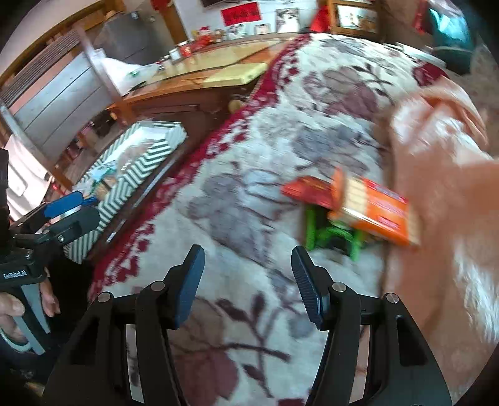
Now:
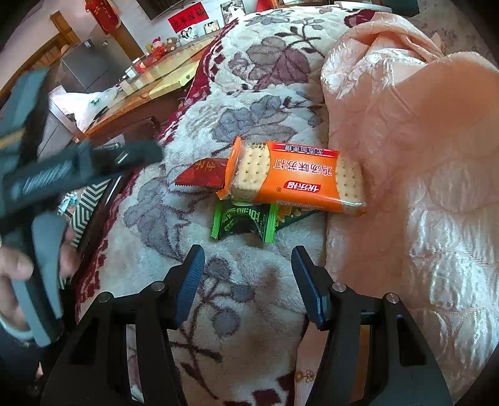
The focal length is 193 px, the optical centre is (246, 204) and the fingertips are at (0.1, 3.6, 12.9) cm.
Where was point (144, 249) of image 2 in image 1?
[216, 246]
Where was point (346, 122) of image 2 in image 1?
[414, 176]
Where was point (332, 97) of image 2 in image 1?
[402, 148]
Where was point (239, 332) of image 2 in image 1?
[314, 335]
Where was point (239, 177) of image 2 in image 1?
[346, 204]
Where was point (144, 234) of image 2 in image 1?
[220, 231]
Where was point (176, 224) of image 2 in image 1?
[263, 229]
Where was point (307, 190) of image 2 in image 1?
[391, 226]
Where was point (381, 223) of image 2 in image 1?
[426, 259]
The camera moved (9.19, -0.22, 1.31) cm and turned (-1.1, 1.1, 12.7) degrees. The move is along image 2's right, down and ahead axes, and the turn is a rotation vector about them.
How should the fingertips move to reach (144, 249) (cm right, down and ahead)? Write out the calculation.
Match in image 1: (216, 246)
Lens distortion: too large to triangulate
Estimated depth ≈ 20.1 cm
Right of the camera ≈ -12.1 cm
Down from the camera ≈ 5.3 cm
Offset = (right, down, depth) - fingertips = (-12.1, 5.3, 20.1) - (0.1, 3.6, 12.9) = (-12.2, 1.7, 7.2) cm
Is that point where the fingertips would close? no
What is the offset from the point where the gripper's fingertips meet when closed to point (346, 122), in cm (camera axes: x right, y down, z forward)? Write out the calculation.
Match in image 1: (414, 176)
Lens distortion: too large to triangulate
Estimated depth ≈ 16.1 cm
Right of the camera ≈ 9.9 cm
Down from the camera ≈ -8.1 cm
Offset = (right, down, depth) - fingertips = (9.9, -8.1, 16.1) - (0.1, 3.6, 12.9) = (9.8, -11.7, 3.2) cm
Is that point where the fingertips would close? no
